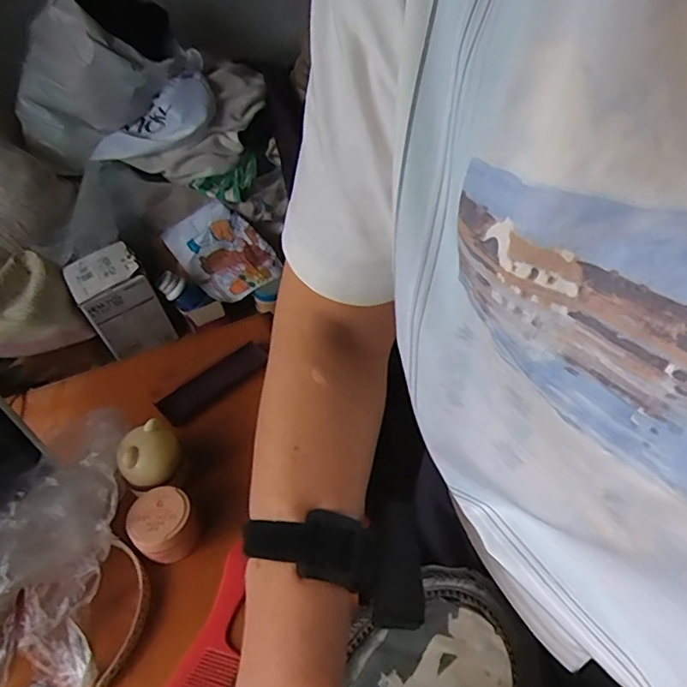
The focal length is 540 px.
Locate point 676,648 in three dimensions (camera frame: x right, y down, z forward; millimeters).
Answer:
(138, 126, 225)

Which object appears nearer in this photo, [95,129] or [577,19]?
[577,19]

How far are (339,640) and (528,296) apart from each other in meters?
0.21

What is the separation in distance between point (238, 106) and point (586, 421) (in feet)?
3.94

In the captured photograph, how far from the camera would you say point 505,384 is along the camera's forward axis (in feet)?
0.77

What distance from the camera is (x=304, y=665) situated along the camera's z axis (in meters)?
0.28

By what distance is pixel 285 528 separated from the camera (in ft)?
0.99

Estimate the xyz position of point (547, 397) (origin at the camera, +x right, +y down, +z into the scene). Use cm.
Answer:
(7.6, 2.0, 20.3)

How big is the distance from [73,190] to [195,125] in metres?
0.30

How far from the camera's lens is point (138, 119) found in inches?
47.42

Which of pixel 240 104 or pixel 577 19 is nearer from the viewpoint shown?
pixel 577 19

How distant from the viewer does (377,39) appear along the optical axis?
216 millimetres

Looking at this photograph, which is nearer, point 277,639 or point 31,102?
point 277,639

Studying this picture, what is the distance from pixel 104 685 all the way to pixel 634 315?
528 mm

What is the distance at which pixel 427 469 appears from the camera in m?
0.52

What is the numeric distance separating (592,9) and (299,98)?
126.0 cm

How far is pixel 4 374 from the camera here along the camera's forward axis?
0.97 metres

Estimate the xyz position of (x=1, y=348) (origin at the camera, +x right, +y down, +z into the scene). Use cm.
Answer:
(-56.4, 0.8, 89.8)

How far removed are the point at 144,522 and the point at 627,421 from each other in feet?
1.59

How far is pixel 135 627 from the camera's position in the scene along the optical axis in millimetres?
501

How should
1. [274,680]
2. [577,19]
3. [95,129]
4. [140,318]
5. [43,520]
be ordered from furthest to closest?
[95,129], [140,318], [43,520], [274,680], [577,19]

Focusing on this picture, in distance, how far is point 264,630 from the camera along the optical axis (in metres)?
0.29

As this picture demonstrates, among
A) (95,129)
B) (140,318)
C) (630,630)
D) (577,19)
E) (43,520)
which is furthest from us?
(95,129)
